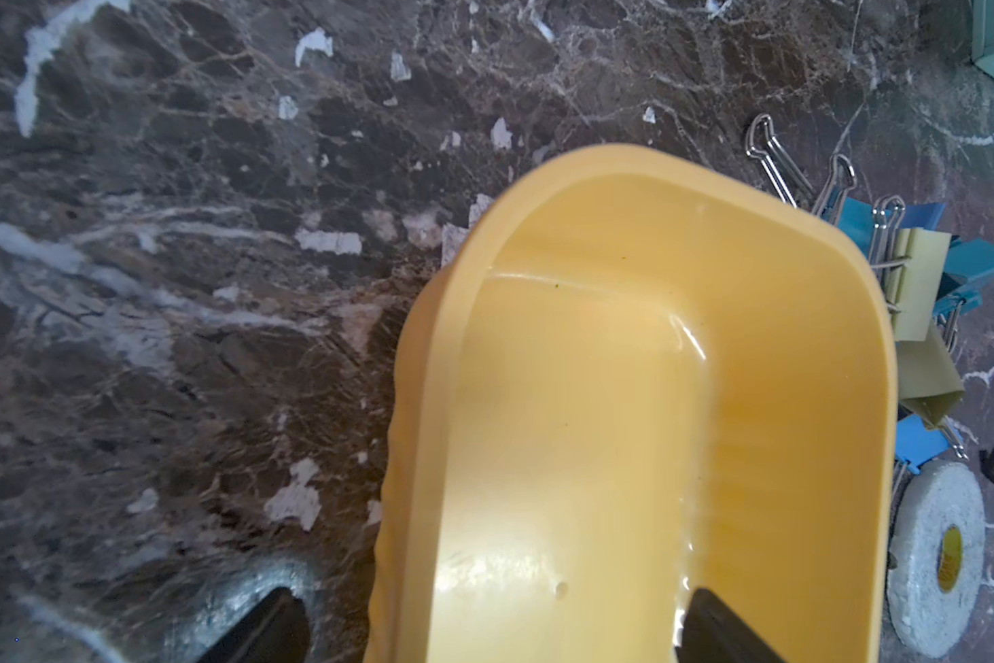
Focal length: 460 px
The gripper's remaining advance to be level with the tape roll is 0.142 metres.
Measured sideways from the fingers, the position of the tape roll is 0.279 metres to the right.
